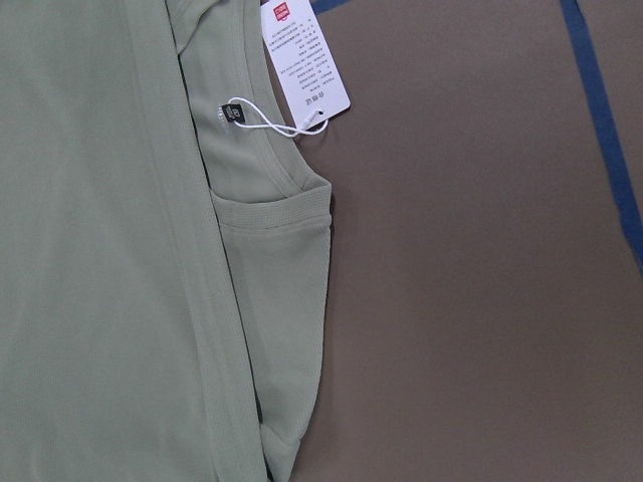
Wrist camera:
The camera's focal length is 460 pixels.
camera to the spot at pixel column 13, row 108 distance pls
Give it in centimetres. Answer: It's about 40.8 centimeters away.
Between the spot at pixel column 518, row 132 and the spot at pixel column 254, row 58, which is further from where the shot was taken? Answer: I'd go with the spot at pixel column 254, row 58.
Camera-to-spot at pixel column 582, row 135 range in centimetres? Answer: 25.7 centimeters or so.
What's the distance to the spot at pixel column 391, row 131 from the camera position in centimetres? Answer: It's about 29.4 centimeters away.
